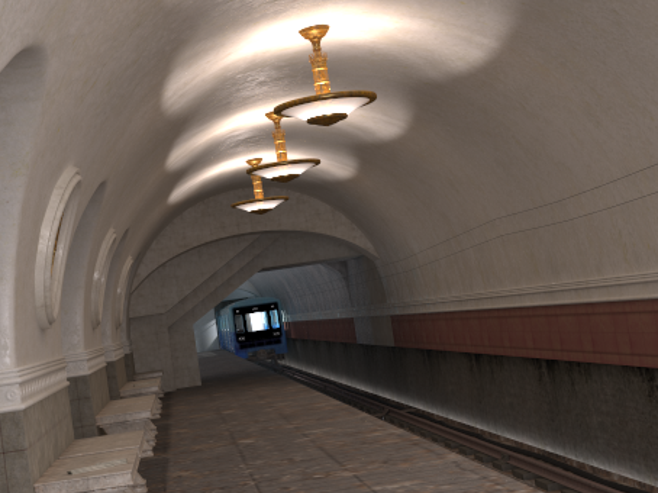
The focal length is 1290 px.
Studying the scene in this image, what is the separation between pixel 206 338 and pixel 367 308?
3431 centimetres

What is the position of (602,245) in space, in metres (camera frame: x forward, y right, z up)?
(13.70, 2.86, 0.01)

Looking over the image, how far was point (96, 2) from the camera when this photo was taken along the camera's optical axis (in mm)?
7083

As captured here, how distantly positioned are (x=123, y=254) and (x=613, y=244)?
8865 millimetres

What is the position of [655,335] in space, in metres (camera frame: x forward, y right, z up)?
(12.67, 3.16, -0.86)

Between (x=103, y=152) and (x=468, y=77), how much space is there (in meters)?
4.32

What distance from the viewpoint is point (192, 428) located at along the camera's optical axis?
16.9 m

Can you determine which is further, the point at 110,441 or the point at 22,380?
the point at 110,441

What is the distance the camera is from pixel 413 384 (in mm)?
26683

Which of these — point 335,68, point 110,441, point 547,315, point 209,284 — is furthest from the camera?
point 209,284

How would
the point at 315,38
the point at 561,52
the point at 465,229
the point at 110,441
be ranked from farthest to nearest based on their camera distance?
the point at 465,229 > the point at 315,38 > the point at 561,52 > the point at 110,441

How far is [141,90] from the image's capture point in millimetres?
10719

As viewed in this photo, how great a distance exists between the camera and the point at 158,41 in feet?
31.6

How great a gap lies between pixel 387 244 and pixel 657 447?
1230cm

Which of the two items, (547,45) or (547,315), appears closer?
(547,45)

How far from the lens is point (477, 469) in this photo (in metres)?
9.55

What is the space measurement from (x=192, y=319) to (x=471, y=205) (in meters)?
12.2

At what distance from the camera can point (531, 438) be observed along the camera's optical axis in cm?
1815

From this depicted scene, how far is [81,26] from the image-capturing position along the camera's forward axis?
7.13m

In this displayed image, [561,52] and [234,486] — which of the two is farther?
[561,52]

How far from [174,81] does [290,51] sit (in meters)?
1.89

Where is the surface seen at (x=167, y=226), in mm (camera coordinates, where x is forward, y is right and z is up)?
(26442, -3347, 405)

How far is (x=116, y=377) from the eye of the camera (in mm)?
19675
